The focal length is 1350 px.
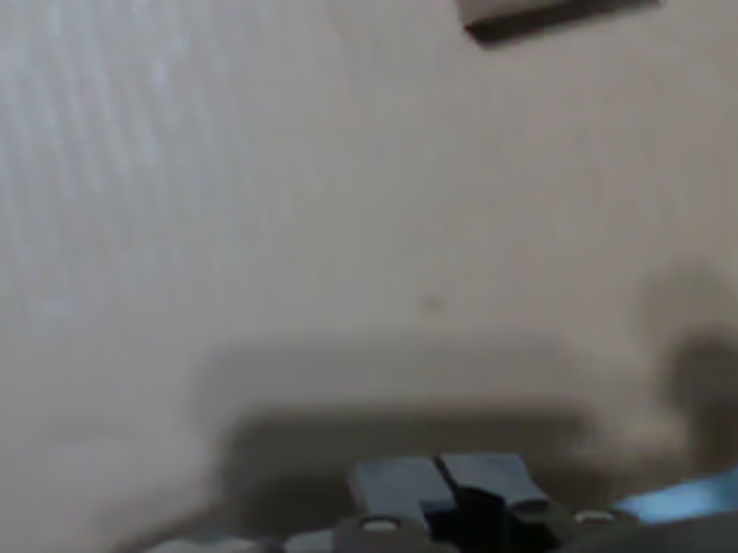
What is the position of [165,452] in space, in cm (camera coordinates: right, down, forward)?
(-5.3, 4.6, 35.4)

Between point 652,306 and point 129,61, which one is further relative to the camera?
point 652,306

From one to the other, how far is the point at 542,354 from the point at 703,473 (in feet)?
0.176

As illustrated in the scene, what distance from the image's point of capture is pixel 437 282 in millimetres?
365

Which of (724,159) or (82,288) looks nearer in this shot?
(82,288)

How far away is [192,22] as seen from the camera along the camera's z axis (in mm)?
351

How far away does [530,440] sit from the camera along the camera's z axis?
0.370 meters

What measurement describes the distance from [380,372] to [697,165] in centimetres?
10.2

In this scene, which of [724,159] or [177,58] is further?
[724,159]

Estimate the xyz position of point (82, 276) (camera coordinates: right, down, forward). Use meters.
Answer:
(-0.075, 0.000, 0.348)

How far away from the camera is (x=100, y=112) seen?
1.140 feet

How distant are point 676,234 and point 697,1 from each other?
0.063 meters

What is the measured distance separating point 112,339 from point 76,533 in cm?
5.1

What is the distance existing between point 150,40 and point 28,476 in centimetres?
11.8

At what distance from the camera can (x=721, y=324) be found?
1.242ft

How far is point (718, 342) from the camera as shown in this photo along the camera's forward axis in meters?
0.378

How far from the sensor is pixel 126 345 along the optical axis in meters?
0.351

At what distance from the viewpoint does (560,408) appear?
371 mm

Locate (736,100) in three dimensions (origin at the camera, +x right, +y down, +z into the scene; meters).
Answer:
(0.098, -0.048, 0.377)

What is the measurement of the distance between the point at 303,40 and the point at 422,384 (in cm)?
9.6

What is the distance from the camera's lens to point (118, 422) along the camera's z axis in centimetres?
35.1
